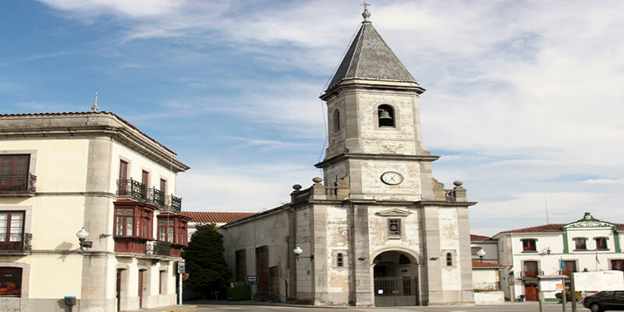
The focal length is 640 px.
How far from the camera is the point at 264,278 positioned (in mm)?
47438

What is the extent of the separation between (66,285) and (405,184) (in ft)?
71.2

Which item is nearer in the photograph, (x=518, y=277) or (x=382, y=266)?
(x=382, y=266)

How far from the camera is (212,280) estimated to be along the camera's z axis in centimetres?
5188

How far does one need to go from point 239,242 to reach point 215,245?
1945mm

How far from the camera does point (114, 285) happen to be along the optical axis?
29.8m

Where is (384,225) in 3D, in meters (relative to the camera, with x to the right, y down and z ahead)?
(4.58, 4.38, 40.31)

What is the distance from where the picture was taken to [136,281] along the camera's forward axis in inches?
1278

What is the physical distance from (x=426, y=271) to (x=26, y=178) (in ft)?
77.4

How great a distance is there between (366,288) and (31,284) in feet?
62.4

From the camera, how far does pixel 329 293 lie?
38812 mm

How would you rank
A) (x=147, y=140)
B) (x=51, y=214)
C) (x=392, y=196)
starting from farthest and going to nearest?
(x=392, y=196), (x=147, y=140), (x=51, y=214)

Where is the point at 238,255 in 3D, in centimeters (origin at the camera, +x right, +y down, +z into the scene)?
(-619, 835, 5397)

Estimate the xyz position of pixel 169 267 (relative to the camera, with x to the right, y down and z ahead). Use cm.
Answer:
(-836, 658, 3775)

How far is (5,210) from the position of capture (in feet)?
95.8

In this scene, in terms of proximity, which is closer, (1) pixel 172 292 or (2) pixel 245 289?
(1) pixel 172 292

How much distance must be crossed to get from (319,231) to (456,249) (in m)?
9.11

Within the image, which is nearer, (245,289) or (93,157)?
(93,157)

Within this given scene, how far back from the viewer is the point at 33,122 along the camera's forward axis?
1185 inches

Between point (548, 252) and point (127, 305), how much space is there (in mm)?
41418

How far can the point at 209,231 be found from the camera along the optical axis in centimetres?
5406

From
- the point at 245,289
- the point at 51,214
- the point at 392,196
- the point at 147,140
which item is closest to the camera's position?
the point at 51,214

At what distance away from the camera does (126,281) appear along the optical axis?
31.4 m
